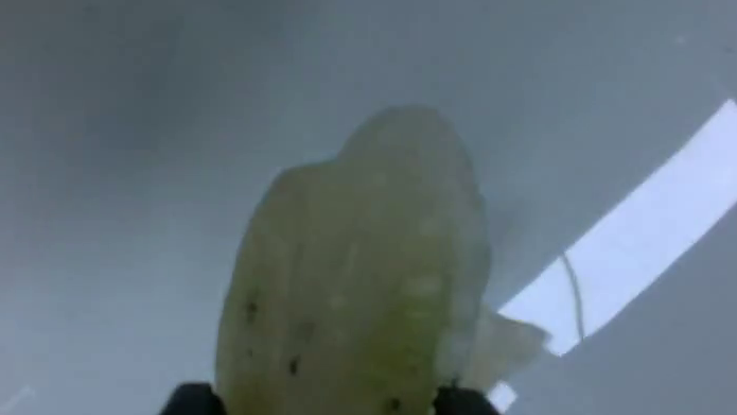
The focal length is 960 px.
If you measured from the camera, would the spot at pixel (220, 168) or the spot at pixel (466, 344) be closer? spot at pixel (220, 168)
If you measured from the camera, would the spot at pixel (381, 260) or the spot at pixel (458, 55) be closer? spot at pixel (381, 260)
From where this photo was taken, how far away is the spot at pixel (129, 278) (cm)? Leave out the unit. 14.1
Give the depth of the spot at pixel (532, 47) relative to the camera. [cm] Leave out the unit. 15.7
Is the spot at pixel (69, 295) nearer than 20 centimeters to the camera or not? Yes.
